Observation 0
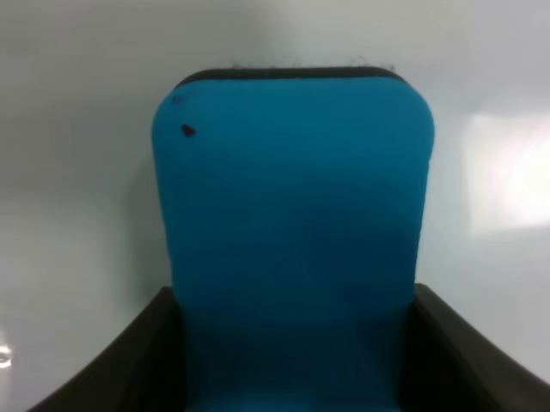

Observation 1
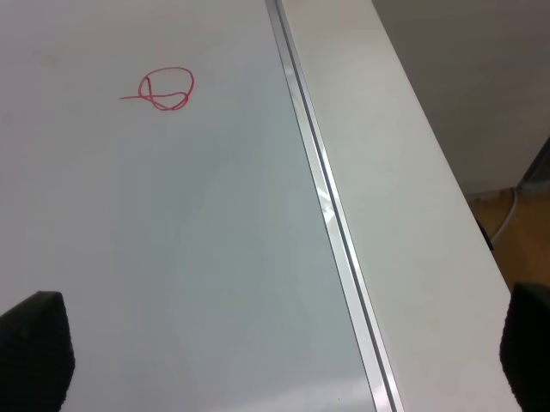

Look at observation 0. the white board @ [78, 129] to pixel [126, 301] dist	0.061 meters
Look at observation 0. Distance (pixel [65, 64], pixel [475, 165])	0.133 meters
